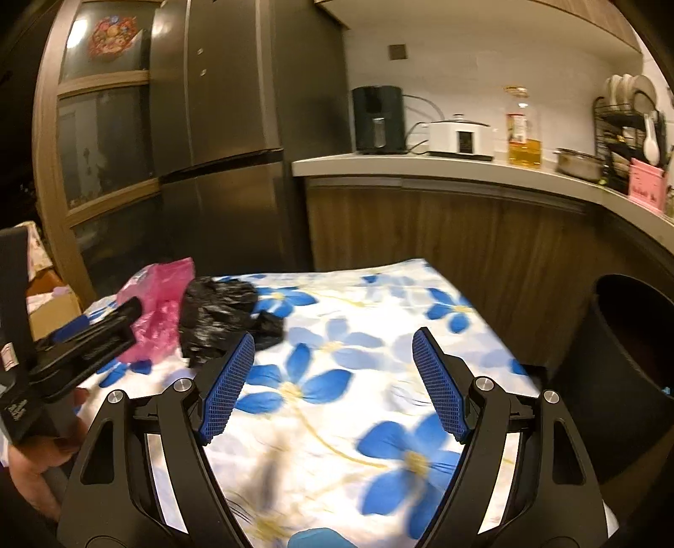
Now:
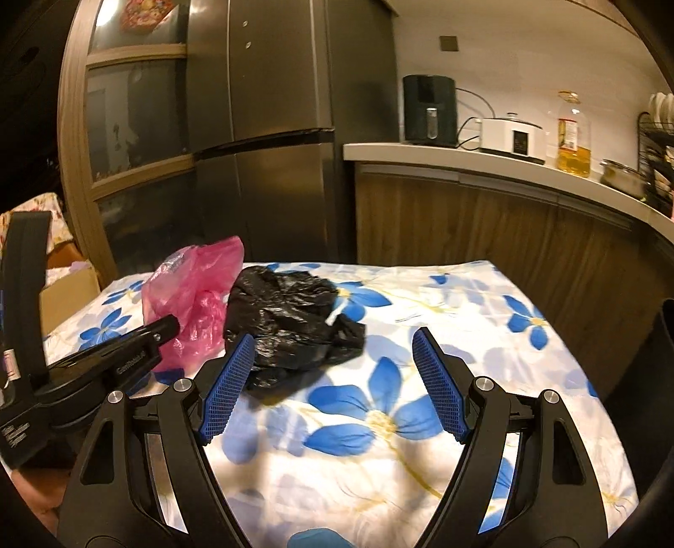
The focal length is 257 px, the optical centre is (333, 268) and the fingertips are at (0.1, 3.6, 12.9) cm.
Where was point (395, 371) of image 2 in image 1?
[307, 352]
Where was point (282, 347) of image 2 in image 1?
[214, 333]
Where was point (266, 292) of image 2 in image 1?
[206, 295]
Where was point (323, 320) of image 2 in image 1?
[247, 314]
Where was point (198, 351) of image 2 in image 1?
[158, 347]
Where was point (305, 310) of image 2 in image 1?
[233, 307]
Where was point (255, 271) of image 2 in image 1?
[201, 281]
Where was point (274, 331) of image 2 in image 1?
[210, 322]
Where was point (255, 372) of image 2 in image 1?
[196, 351]
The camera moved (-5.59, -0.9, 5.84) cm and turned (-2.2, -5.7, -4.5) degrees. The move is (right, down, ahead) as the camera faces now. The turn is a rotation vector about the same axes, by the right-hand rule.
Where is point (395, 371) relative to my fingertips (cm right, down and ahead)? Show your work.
In image 1: (307, 352)
Lens distortion: too large to triangulate
Depth by eye ≈ 19.0 cm
Right of the camera ≈ 5.0 cm
Down from the camera ≈ 8.2 cm
From the fingertips = (right, down, depth) - fingertips = (5.0, 8.2, 19.0) - (0.1, 3.6, 12.9) = (4.9, 4.6, 6.1) cm
Between the fingers? no
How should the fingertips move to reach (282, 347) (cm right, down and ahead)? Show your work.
In image 1: (214, 333)
Lens distortion: too large to triangulate
Depth by eye ≈ 16.0 cm
Right of the camera ≈ -3.4 cm
Down from the camera ≈ 5.2 cm
From the fingertips = (right, down, depth) - fingertips = (-3.4, 5.2, 16.0) - (0.1, 3.6, 12.9) = (-3.5, 1.6, 3.1) cm
Between the fingers? no
